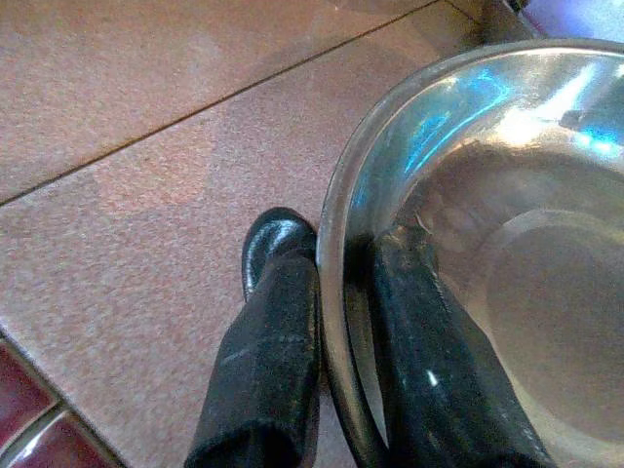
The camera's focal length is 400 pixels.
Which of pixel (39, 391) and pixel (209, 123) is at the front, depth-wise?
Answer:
Pixel (39, 391).
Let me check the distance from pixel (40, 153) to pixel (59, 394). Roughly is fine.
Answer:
Approx. 67 millimetres.
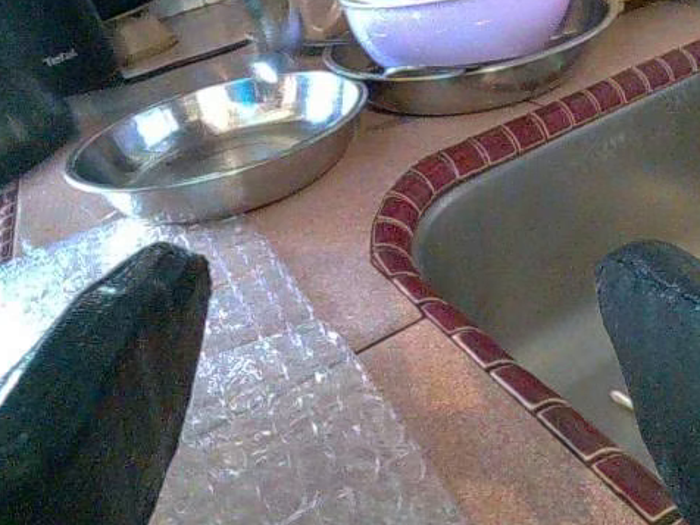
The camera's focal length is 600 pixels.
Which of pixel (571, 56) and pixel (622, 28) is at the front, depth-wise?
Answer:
Pixel (571, 56).
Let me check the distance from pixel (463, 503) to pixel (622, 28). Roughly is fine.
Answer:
Approx. 353 millimetres.
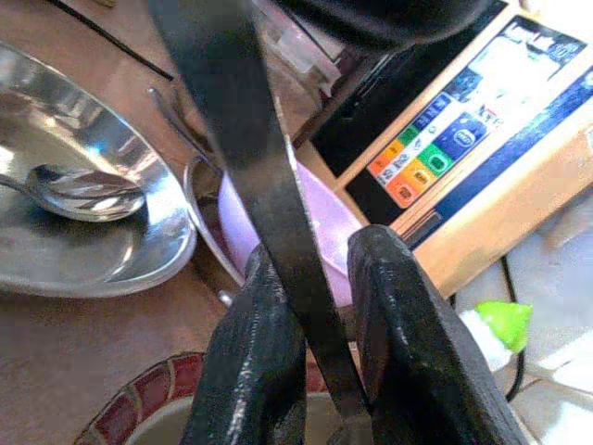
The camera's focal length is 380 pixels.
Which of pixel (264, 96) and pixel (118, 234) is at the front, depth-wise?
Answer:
Pixel (264, 96).
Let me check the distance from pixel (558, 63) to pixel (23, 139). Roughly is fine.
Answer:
Approx. 366 millimetres.
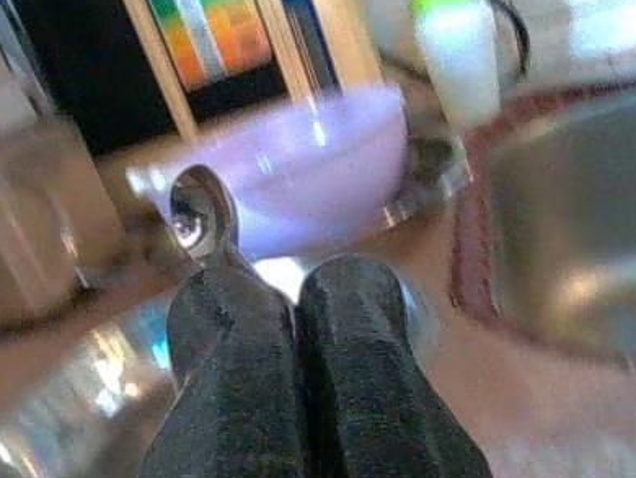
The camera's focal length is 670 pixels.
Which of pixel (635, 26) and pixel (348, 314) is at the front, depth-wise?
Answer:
Pixel (348, 314).
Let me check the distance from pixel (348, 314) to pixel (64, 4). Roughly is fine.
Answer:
Approx. 432 millimetres.
